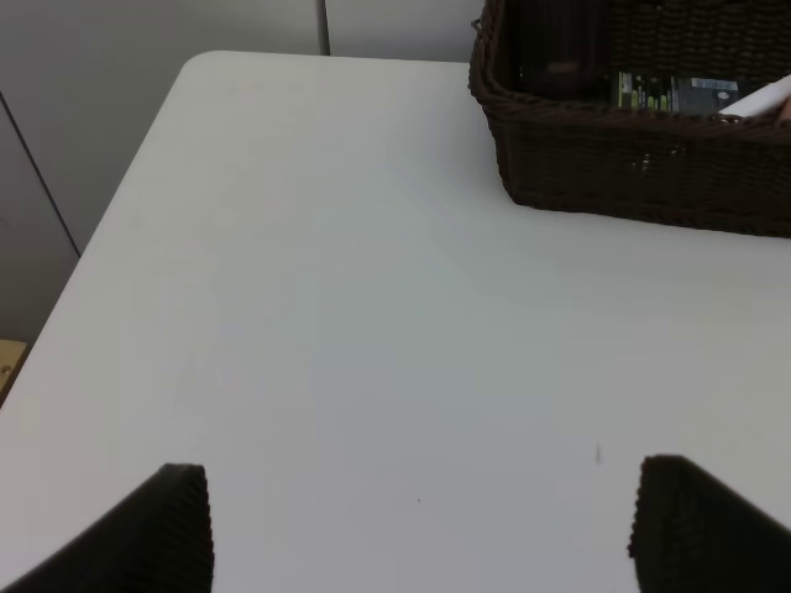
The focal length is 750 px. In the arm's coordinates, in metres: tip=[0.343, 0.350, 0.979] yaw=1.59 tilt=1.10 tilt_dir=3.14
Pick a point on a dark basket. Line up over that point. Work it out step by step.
Dark basket: at (643, 173)
Where the gripper would land: below the picture
Offset right in the picture: about 0.163 m
Offset up in the picture: about 0.319 m
Picture right, in the arm's axes = (cos(yaw), sin(yaw)) = (cos(1.59), sin(1.59)) = (-0.019, 1.000)
Picture up, in the arm's axes = (-sin(yaw), cos(yaw)) = (-1.000, -0.019)
Move = offset right * picture right + offset up * picture up = 0.163 * (-0.019, 1.000) + 0.319 * (-1.000, -0.019) = (-0.322, 0.157) m
Target = tip + move = (0.343, 0.350) + (-0.322, 0.157) = (0.021, 0.507) m
Distance to move = sqrt((-0.322)^2 + 0.157^2) = 0.358 m
Lined up already (within 0.02 m)? 0.358 >= 0.02, so no
